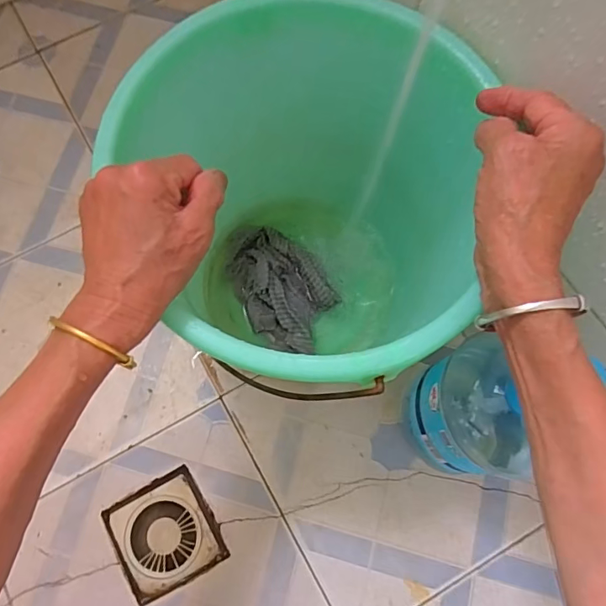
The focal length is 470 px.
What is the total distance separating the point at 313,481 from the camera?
0.527 meters

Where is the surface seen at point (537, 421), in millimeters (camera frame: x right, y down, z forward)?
(126, 64, 257)

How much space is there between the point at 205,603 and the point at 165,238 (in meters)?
0.424

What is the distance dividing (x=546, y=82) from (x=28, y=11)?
30.75 inches

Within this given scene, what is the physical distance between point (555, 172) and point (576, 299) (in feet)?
0.223

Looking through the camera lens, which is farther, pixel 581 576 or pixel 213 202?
pixel 213 202

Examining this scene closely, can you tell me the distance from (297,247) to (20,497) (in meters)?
0.404

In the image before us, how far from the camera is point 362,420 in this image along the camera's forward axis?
1.798ft

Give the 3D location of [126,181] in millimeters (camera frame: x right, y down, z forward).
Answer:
(-98, -66, 257)

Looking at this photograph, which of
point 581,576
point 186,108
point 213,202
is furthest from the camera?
point 186,108

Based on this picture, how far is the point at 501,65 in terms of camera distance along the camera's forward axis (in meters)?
0.362

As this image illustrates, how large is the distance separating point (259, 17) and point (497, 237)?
0.268m

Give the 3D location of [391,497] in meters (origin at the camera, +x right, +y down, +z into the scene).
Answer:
(0.099, 0.220, 0.525)

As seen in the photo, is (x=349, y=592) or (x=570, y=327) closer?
(x=570, y=327)

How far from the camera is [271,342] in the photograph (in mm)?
550

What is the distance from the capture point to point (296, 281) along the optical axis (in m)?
0.567

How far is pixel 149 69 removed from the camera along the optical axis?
35.3 centimetres

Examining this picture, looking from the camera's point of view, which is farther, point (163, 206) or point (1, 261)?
point (1, 261)

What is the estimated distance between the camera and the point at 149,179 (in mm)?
257

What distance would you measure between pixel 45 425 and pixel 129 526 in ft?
1.138

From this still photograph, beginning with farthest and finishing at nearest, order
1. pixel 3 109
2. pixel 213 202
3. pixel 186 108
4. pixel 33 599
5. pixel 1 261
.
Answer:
pixel 3 109, pixel 1 261, pixel 33 599, pixel 186 108, pixel 213 202

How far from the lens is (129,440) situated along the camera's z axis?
536mm

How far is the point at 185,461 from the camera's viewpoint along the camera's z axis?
53.1 centimetres
